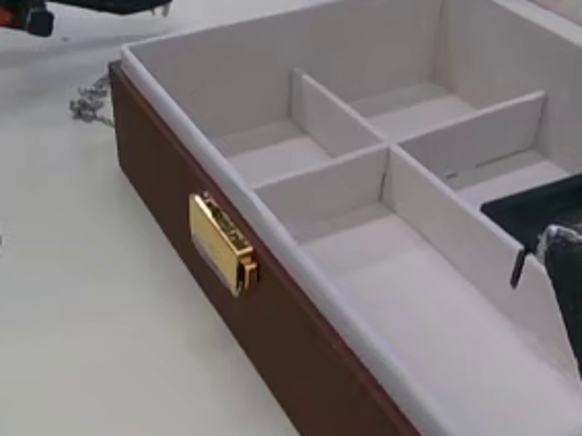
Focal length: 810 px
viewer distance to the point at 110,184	33.2 cm
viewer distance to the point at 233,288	23.4 cm
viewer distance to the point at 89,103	37.5 cm
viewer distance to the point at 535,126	33.9 cm
